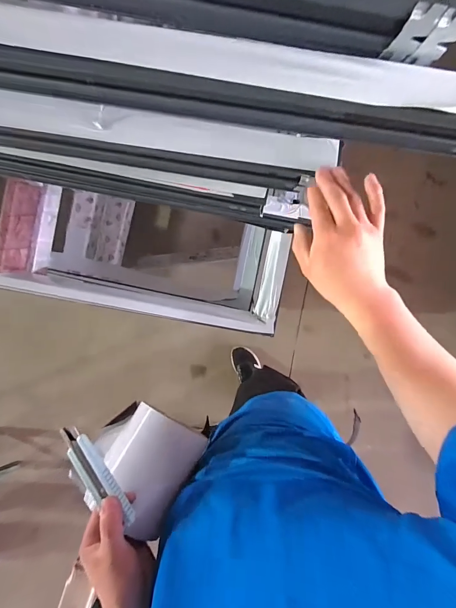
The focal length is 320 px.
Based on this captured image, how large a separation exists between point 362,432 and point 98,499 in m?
1.315

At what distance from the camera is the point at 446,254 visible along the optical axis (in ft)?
5.135

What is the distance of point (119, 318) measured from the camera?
1563mm

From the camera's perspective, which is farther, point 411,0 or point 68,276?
point 68,276

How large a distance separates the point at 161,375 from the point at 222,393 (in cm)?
32.2

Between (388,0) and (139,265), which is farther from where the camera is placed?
(139,265)

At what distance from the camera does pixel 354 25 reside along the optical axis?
0.308 m

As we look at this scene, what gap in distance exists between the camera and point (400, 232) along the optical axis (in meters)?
1.615

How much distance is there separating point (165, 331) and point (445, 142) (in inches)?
55.02

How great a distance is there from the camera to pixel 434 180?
148.3 cm

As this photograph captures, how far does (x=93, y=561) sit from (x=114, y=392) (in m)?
1.296

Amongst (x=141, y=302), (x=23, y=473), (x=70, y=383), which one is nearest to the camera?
(x=141, y=302)

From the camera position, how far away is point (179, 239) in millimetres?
1539

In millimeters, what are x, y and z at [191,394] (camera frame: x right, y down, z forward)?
(-185, 457, 1604)

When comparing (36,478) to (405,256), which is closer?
(405,256)

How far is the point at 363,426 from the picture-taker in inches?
55.65

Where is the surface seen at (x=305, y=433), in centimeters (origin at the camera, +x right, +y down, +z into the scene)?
(11.6, 19.2, 46.9)

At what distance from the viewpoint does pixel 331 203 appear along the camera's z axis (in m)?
0.366

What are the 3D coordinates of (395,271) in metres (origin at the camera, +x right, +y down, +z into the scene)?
(0.873, -0.170, 1.650)

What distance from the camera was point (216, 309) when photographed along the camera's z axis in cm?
91.0

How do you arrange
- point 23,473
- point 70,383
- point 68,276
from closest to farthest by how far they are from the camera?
1. point 68,276
2. point 70,383
3. point 23,473

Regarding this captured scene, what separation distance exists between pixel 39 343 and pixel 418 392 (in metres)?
1.570

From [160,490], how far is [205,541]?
0.134 m
